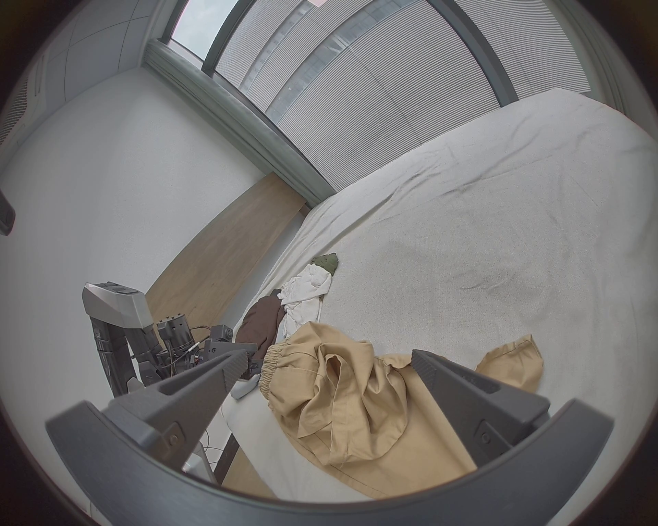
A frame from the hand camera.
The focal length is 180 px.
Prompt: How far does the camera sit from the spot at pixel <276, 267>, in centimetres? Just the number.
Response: 104.8

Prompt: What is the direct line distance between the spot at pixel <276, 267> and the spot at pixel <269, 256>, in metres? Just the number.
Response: 0.178

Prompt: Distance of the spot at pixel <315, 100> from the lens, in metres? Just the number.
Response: 0.945

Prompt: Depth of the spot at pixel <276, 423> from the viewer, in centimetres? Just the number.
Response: 29.6

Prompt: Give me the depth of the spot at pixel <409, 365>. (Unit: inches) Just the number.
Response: 7.5

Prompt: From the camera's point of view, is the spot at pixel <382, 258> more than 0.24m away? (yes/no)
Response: yes

